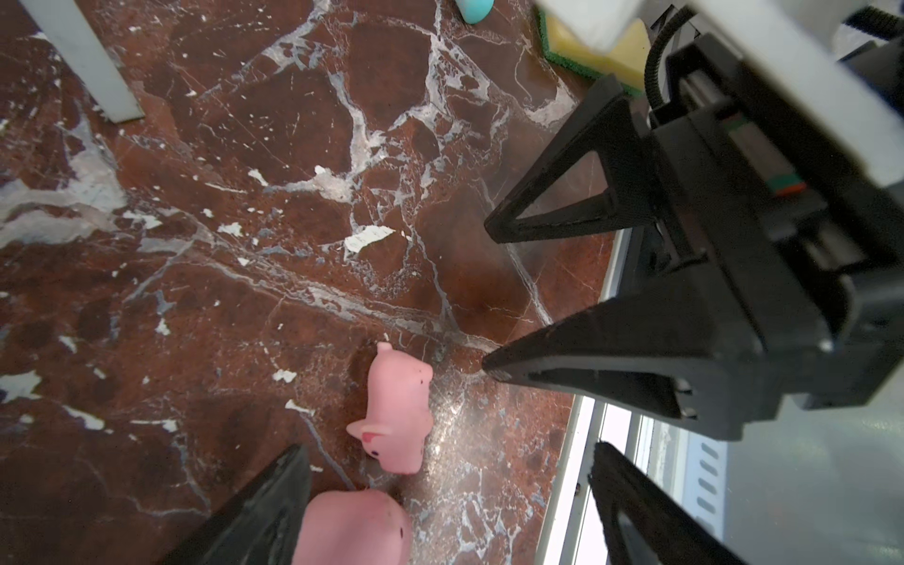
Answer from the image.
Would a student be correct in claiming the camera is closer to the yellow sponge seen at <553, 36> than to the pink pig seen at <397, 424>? no
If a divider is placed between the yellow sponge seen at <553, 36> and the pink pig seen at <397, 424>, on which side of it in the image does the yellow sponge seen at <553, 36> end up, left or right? right
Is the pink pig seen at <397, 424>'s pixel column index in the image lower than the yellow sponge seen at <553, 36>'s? yes
